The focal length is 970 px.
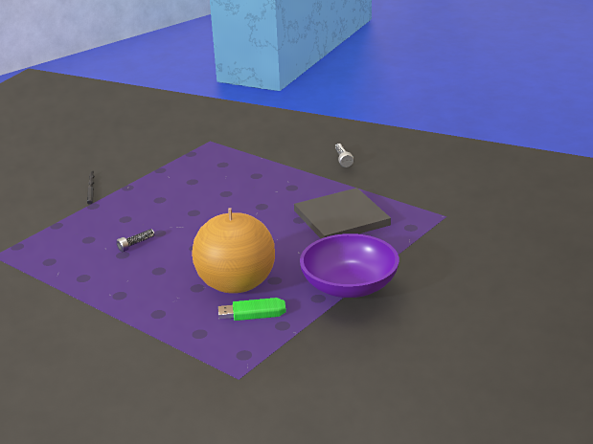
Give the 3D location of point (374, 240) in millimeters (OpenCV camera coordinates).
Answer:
(66, 16, 827)

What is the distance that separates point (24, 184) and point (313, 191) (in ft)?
0.988

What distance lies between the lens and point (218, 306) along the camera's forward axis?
0.779 meters

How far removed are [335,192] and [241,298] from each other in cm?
19.6

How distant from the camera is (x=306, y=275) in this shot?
78.6 cm

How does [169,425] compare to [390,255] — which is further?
[390,255]

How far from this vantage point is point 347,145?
1.043 meters

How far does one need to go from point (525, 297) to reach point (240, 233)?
0.234 meters

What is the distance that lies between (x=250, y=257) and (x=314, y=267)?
70 mm

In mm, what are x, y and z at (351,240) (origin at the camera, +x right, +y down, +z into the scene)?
(47, 16, 835)

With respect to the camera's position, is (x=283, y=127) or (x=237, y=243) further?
(x=283, y=127)

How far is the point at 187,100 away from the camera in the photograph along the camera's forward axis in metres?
1.171

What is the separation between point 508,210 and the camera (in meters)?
0.909

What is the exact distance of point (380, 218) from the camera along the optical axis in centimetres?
88.9

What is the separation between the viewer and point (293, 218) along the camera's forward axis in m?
0.911

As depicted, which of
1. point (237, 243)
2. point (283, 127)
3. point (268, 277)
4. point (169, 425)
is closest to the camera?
point (169, 425)

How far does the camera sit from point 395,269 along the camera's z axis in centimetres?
78.4
